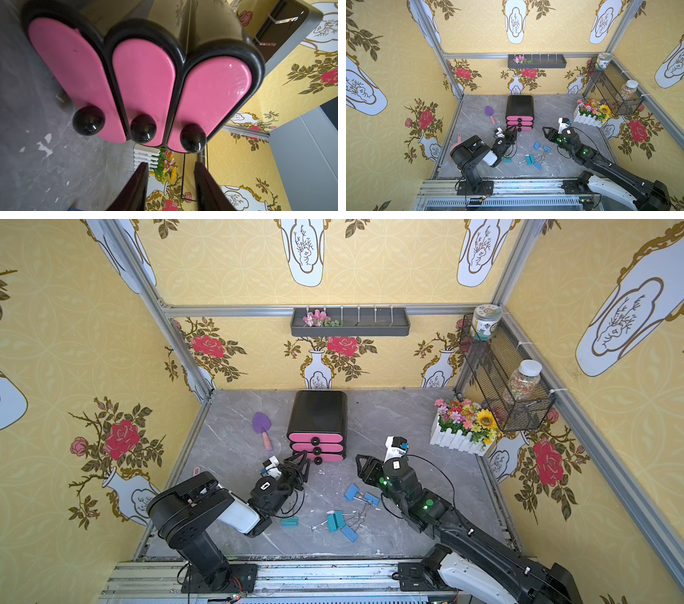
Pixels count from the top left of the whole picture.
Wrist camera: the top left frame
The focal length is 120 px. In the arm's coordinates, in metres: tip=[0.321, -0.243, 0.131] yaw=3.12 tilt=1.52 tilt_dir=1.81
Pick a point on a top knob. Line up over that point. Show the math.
Top knob: at (192, 138)
Where the gripper would land: (8, 140)
Gap right in the image ~ 0.013 m
Gap up in the image ~ -0.033 m
Image right, in the arm's axes = (cos(yaw), sin(yaw)) = (cos(3.12), sin(3.12)) = (-1.000, 0.022)
Image up, in the arm's axes = (-sin(yaw), cos(yaw)) = (-0.022, -1.000)
Move = gap right * image right + gap up * image up = 0.013 * (-1.000, 0.022) + (-0.033) * (-0.022, -1.000) = (-0.012, 0.033) m
Target = tip + move = (0.321, -0.243) + (-0.012, 0.033) = (0.309, -0.210) m
Distance to move = sqrt((-0.012)**2 + 0.033**2) = 0.035 m
Lined up to begin with (within 0.02 m)? 0.035 >= 0.02, so no
